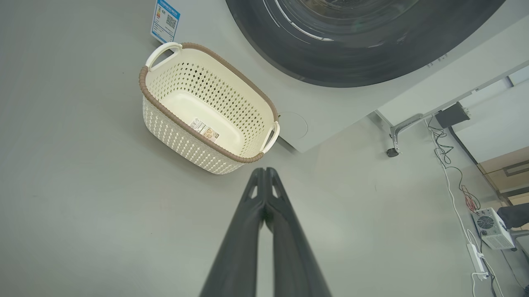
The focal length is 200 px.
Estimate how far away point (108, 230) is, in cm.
34.8
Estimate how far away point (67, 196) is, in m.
0.341
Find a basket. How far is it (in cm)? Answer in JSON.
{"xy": [165, 123], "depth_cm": 38.6}
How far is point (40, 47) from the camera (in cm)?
41.4
